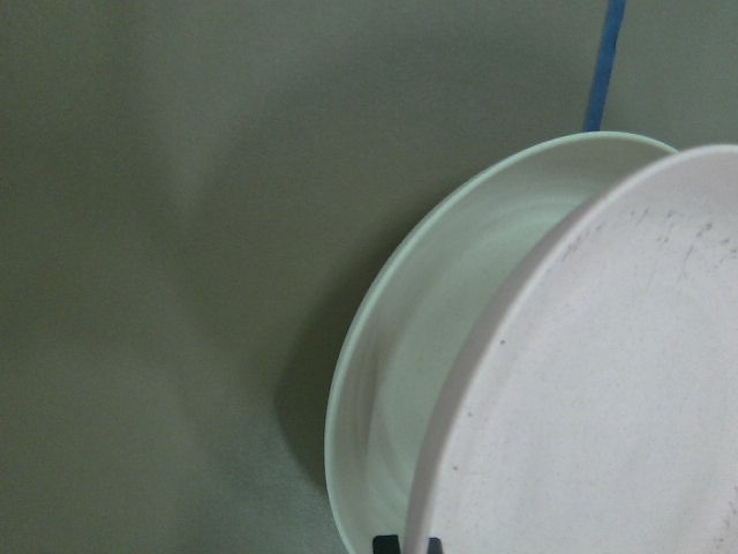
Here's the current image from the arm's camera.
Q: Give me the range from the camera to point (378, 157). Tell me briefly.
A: Maybe 19.9cm.
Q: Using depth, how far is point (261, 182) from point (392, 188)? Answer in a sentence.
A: My estimate is 5.0cm.
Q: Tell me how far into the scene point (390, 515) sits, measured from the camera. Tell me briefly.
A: Estimated at 22.2cm.
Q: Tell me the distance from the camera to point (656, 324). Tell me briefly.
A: Around 19.5cm.
